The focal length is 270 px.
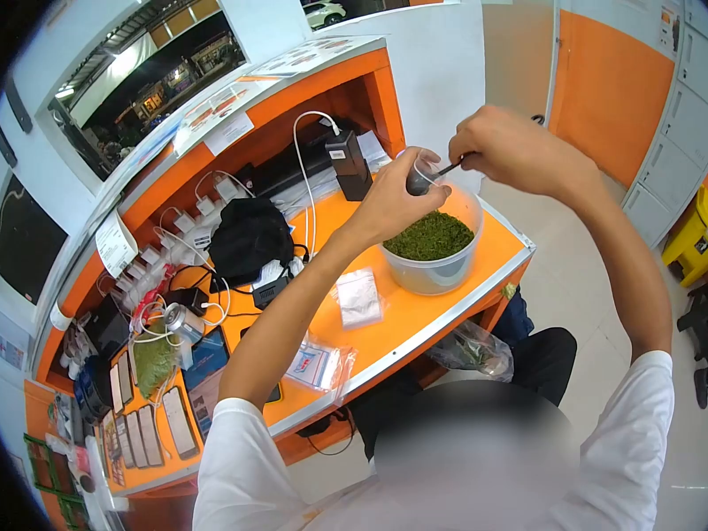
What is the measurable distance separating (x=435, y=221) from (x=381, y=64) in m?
0.348

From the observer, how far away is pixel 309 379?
1.393ft

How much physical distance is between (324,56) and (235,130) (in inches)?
8.40

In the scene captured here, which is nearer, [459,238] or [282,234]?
[459,238]

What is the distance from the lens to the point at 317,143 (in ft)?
2.057

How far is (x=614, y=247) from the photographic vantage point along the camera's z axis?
160 mm

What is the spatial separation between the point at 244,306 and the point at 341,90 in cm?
67.4

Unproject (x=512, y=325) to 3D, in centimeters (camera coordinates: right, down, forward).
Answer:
(55.9, 21.7, 83.2)

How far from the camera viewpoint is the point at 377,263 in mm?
503

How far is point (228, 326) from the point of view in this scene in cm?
54.5

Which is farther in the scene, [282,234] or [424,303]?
[282,234]

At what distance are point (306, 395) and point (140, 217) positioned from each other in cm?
47.5

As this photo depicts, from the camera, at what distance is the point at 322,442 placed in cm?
97.2

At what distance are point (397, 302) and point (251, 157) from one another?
608 millimetres

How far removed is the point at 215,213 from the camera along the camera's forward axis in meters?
0.683

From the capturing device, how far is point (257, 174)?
1208 millimetres

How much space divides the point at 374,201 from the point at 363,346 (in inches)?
9.81

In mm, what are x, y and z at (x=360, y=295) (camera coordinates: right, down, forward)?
(11, 54, 486)

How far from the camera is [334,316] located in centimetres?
48.1

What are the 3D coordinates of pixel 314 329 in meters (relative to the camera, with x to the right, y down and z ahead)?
(-0.072, 0.114, 0.479)
